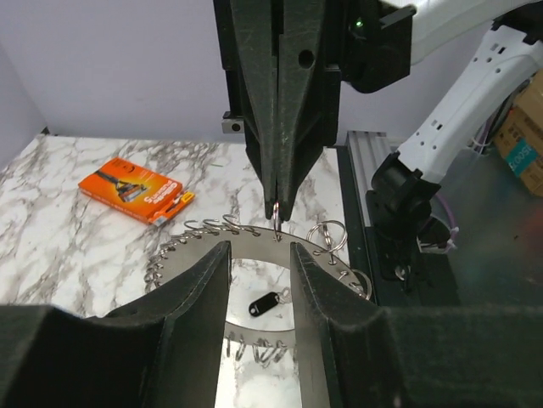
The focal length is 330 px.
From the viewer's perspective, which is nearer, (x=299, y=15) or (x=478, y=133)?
(x=299, y=15)

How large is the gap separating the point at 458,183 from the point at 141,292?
63.1cm

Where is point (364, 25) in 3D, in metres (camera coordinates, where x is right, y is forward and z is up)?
(0.072, 0.262, 0.144)

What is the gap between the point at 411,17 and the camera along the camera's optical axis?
0.895 ft

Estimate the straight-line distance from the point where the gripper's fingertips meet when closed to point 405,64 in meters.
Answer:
0.24

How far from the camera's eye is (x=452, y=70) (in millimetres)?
683

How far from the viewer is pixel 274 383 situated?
0.41 meters

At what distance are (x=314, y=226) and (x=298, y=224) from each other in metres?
0.03

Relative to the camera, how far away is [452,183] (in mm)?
677

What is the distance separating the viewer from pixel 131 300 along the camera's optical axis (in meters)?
0.49

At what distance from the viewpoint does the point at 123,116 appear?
79.0 centimetres

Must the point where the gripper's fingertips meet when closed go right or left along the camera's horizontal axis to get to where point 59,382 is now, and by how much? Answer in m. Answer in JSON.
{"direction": "left", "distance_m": 0.017}

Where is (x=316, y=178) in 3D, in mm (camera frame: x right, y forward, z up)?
(89, 689, 62)

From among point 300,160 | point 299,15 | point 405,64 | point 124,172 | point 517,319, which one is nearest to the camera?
point 517,319

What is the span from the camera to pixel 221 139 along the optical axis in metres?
0.82

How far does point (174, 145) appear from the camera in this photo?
2.495 feet

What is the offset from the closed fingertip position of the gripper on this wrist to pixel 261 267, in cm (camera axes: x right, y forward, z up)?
(-1.3, 38.4, -7.6)

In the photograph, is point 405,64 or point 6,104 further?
point 6,104

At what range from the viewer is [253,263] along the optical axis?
1.764 ft

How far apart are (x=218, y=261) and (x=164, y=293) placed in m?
0.03

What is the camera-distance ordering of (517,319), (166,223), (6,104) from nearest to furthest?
(517,319) → (166,223) → (6,104)

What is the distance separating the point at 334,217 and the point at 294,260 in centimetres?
50.0

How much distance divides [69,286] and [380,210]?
50.9 centimetres

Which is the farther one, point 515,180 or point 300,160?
point 515,180

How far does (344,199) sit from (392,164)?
167mm

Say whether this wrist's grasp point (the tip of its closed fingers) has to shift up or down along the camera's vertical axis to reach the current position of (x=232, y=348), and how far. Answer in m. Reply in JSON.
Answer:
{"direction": "down", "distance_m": 0.169}

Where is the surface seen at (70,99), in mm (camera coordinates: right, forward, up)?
(-474, 768, 252)
